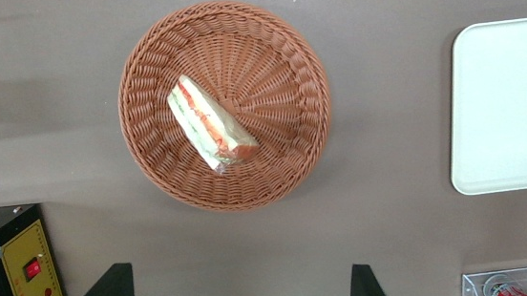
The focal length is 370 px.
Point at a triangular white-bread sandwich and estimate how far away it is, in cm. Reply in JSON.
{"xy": [218, 137], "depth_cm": 45.8}
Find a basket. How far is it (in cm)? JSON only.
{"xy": [245, 55], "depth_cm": 53.1}
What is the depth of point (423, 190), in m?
0.605
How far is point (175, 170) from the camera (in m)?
0.562
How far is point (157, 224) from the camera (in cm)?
61.5
